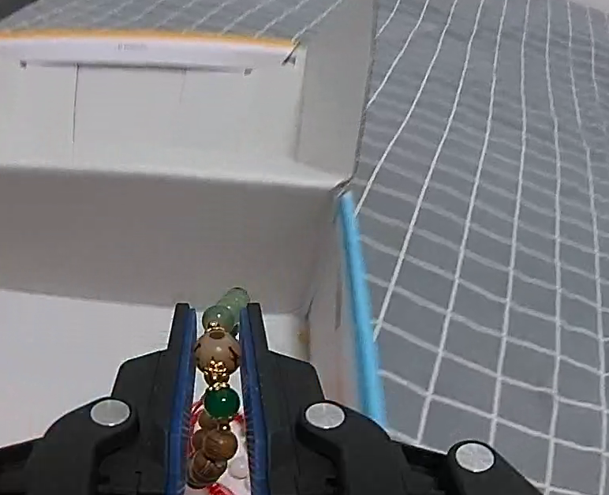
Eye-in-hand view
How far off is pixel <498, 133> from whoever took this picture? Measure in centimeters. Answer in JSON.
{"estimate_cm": 57.4}
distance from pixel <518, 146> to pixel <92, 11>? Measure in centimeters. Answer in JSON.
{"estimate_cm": 68.1}
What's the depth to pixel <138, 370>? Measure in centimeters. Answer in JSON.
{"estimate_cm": 8.7}
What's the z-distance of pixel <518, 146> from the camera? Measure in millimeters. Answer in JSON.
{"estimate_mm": 562}
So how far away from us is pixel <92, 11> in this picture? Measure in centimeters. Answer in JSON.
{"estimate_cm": 67.7}
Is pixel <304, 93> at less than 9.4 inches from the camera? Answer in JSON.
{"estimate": false}
